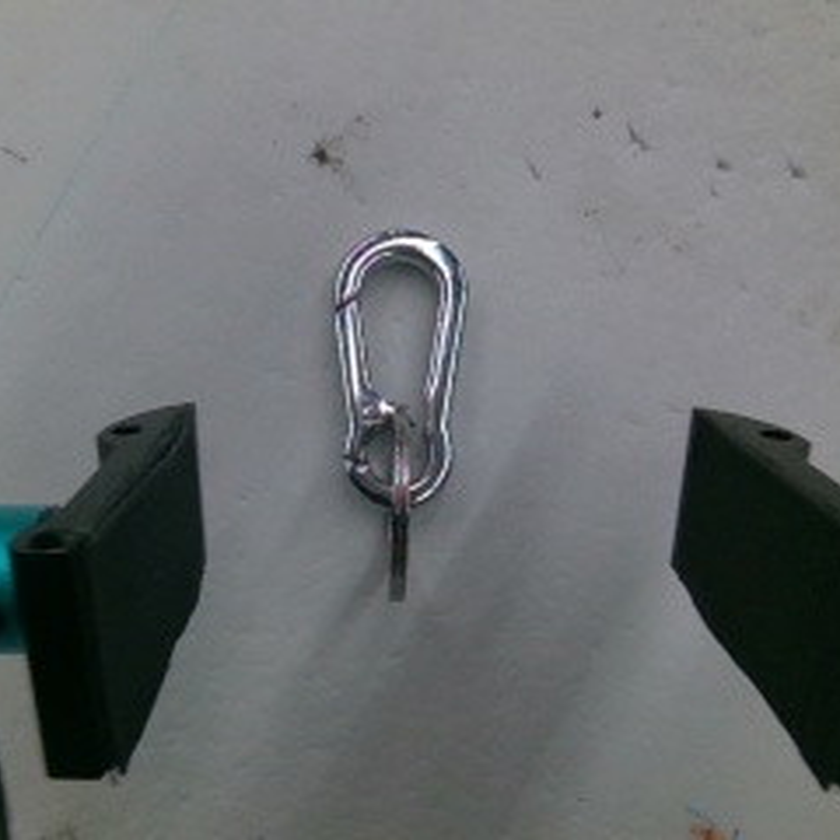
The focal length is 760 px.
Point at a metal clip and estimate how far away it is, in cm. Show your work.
Position in the image: (400, 246)
Endpoints: (402, 232), (402, 565)
Apparent span = 565 - 232 = 333 px
True span ≈ 5.9 cm
Depth = focal length · true span / apparent span = 760 · 5.9 / 333 = 13.5 cm
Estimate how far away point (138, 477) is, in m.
0.08
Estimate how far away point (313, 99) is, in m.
0.14
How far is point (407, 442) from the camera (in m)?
0.13
